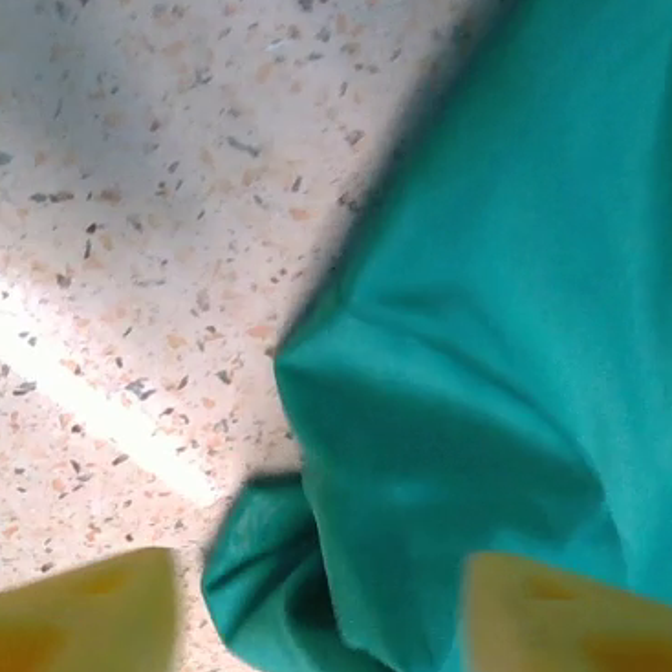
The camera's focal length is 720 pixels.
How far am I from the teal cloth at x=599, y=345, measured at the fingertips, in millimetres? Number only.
99
